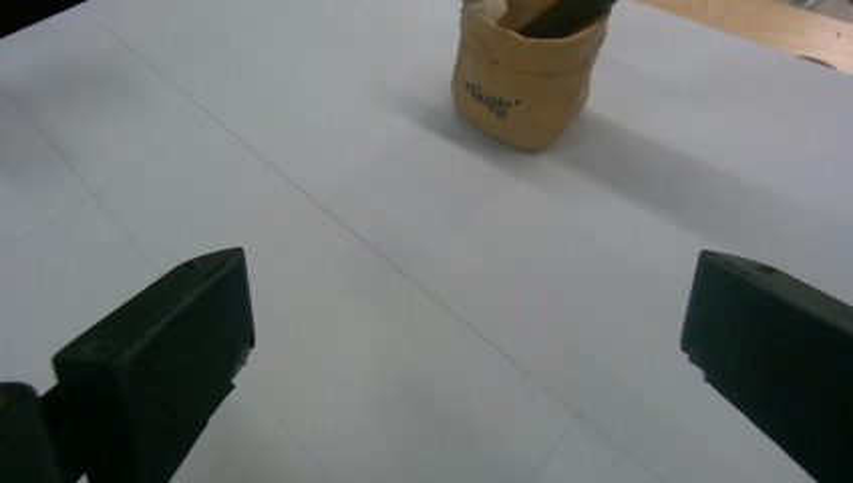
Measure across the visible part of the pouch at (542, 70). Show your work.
Real span ≈ 7.6 cm
Opposite edges: (456, 58), (590, 78)
Apparent span = √((590 - 456)² + (78 - 58)²) = 135 px
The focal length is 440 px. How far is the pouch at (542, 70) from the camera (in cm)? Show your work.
Distance = focal length · real span / apparent span = 440 · 7.6 / 135 = 24.8 cm
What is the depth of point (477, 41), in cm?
23.2
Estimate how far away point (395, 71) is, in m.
0.328
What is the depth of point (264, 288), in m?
0.238
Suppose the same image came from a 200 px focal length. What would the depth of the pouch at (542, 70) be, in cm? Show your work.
Distance = focal length · real span / apparent span = 200 · 7.6 / 135 = 11.3 cm
